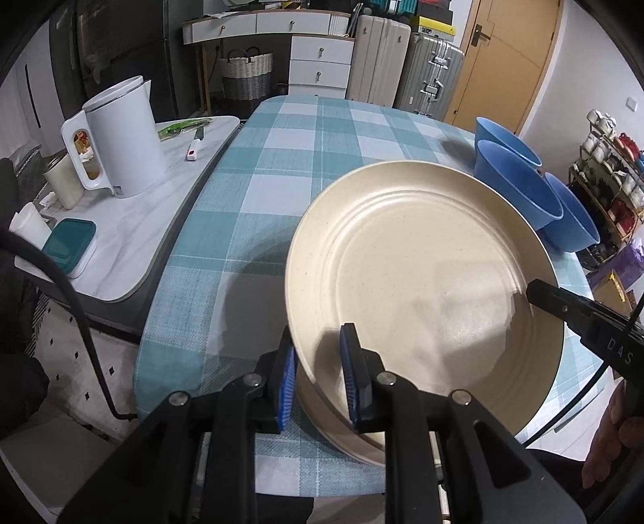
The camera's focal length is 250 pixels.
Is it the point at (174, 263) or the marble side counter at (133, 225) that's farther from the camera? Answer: The marble side counter at (133, 225)
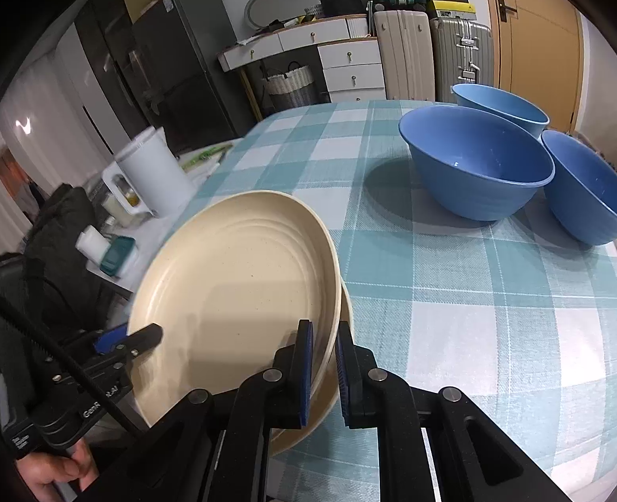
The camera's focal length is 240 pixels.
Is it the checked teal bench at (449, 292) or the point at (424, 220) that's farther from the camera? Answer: The point at (424, 220)
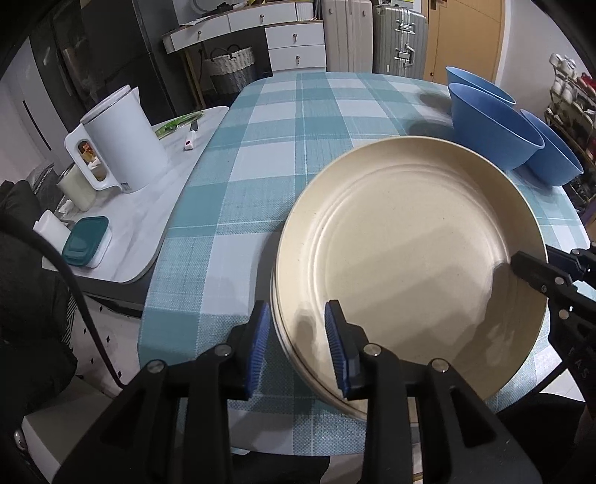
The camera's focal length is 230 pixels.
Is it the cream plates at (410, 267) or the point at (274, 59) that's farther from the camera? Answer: The point at (274, 59)
